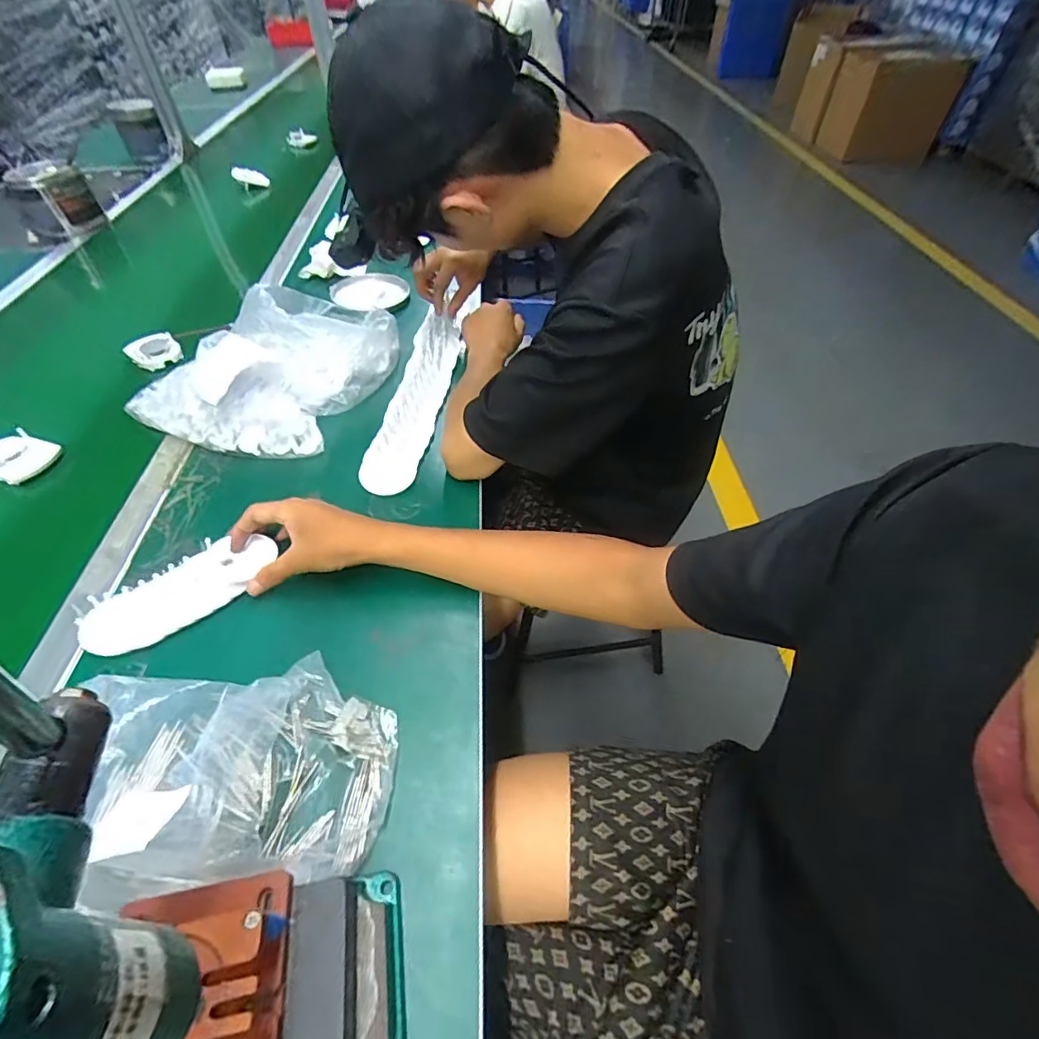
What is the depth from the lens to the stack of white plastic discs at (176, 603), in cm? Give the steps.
Edge pixels: (79, 646), (278, 548)
True size parallel to the image plane ≈ 20.0 cm
Size in pixels = √((278 - 79)² + (646 - 548)²) = 222 px
Focal length ≈ 520 px
Depth = focal length · true size / size in pixels = 520 · 20.0 / 222 = 46.8 cm
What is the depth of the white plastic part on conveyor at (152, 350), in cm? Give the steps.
Edge pixels: (132, 362), (178, 341)
True size parallel to the image plane ≈ 7.3 cm
Size in pixels = √((178 - 132)² + (362 - 341)²) = 51 px
Depth = focal length · true size / size in pixels = 520 · 7.3 / 51 = 74.4 cm
